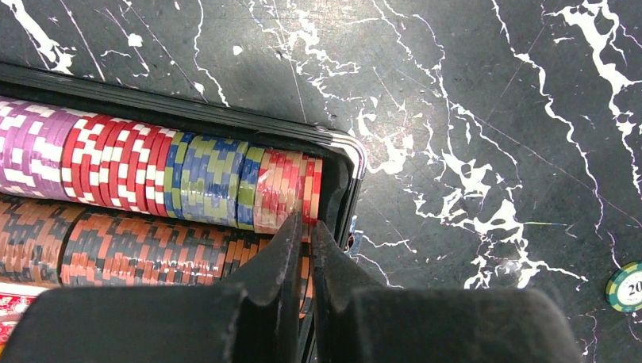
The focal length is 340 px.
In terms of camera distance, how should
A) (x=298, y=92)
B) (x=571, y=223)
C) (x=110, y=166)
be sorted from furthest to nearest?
1. (x=571, y=223)
2. (x=298, y=92)
3. (x=110, y=166)

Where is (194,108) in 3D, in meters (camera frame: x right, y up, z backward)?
(-0.053, 0.031, -0.142)

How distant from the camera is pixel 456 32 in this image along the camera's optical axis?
0.594 ft

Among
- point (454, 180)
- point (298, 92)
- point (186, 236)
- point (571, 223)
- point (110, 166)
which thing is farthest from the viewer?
point (571, 223)

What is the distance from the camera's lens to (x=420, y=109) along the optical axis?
0.624 ft

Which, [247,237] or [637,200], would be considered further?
[637,200]

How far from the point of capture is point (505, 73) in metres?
0.191

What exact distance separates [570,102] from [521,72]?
0.123ft

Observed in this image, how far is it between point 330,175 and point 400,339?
128 mm

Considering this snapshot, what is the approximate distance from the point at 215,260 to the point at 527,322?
5.50 inches

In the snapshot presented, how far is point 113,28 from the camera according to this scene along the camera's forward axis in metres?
0.159

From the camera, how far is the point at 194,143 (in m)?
0.142

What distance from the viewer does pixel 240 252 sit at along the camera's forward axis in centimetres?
15.7

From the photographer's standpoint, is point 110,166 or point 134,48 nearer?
point 110,166

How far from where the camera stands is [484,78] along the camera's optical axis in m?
0.190

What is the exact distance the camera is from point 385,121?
19.0 centimetres

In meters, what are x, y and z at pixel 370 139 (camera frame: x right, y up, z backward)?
(0.028, 0.023, -0.192)

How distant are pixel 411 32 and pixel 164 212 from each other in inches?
5.85

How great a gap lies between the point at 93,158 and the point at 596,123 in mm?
266

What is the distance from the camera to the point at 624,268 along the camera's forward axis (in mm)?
241

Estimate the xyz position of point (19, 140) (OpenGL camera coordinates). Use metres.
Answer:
(-0.114, 0.015, -0.125)

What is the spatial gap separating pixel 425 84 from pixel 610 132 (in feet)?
0.404
